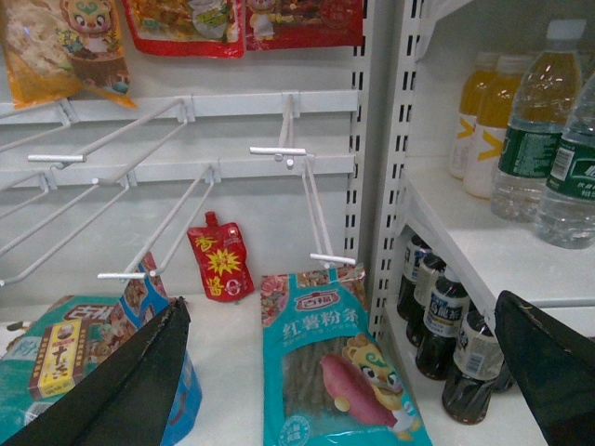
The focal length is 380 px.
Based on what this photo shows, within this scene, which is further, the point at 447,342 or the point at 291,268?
the point at 291,268

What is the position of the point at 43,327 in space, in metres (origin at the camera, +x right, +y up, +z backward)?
(-0.395, -0.145, -0.564)

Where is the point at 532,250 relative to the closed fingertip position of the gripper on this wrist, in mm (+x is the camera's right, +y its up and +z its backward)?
(242, 2, -311)

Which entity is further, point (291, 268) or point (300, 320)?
point (291, 268)

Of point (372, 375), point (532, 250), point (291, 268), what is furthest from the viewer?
point (291, 268)

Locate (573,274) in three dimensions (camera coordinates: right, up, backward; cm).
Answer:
(26.7, -4.2, -37.1)

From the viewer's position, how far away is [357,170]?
0.642m

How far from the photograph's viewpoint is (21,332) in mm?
641

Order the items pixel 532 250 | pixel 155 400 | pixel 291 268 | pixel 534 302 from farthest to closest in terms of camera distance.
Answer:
pixel 291 268 → pixel 532 250 → pixel 534 302 → pixel 155 400

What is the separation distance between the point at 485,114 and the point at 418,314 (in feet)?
1.117

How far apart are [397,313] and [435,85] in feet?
1.418

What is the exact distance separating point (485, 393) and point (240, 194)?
1.547 ft

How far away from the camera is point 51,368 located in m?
0.478

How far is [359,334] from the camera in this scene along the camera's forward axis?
22.13 inches

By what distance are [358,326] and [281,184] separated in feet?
0.862

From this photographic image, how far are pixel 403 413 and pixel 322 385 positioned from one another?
10.8 centimetres

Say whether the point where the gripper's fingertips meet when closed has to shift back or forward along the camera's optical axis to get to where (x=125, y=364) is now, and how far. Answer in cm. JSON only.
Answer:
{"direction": "back", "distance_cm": 2.6}

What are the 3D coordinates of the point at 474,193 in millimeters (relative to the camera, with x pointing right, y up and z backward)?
(240, 55, -530)

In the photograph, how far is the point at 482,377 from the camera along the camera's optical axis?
491 millimetres

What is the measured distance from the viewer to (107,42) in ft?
1.493

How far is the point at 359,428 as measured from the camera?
0.442 m

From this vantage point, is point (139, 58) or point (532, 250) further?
point (139, 58)

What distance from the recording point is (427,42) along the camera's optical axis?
1.658 feet

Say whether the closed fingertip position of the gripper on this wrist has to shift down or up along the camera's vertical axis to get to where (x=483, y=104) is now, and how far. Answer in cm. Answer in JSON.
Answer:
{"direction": "up", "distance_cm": 18.8}

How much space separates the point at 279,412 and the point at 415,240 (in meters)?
0.364

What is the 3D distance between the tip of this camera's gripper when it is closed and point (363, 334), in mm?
487

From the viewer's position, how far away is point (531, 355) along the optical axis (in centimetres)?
8.7
